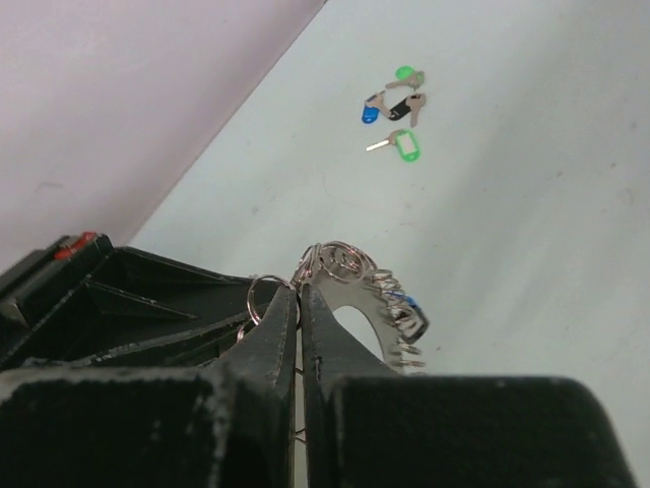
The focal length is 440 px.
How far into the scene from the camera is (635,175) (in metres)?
0.433

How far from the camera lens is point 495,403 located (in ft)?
0.111

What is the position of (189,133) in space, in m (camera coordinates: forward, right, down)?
(0.742, -0.234, -0.190)

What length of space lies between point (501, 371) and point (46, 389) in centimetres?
41.6

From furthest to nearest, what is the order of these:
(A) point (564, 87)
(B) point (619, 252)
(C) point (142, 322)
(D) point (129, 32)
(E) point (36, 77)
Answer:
(D) point (129, 32) > (E) point (36, 77) > (A) point (564, 87) > (B) point (619, 252) > (C) point (142, 322)

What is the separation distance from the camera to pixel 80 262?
16.9 centimetres

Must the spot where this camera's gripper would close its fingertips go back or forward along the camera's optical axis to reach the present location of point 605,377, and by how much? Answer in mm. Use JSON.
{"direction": "forward", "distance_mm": 216}

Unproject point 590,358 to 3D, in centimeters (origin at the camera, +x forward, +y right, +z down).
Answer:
(37.6, 22.3, 9.6)

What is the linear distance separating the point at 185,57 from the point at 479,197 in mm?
501

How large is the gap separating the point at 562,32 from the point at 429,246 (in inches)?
12.75

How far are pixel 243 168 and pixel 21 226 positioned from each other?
32.8 centimetres

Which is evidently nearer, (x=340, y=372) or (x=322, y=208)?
(x=340, y=372)

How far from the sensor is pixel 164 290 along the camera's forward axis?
0.598ft

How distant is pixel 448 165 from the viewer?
0.516 metres

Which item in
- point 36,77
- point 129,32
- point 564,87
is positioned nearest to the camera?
point 564,87

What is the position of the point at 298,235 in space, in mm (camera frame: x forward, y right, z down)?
(548, -34, -11)

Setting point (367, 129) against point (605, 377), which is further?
point (367, 129)

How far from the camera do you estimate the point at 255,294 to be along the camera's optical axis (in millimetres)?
174

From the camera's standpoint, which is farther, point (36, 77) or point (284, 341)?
point (36, 77)

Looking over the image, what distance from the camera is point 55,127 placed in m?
0.581

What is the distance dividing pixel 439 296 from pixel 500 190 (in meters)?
0.135

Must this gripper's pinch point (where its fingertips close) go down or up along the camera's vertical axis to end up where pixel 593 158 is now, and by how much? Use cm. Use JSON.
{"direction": "up", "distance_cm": 10.5}

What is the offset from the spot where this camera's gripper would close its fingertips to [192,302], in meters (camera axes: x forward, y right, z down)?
(0.024, -0.045, 0.006)

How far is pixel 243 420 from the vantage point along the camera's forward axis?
36 mm

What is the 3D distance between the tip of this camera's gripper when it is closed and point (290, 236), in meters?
0.406

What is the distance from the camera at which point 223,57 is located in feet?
2.400

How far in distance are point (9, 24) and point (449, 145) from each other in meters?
0.546
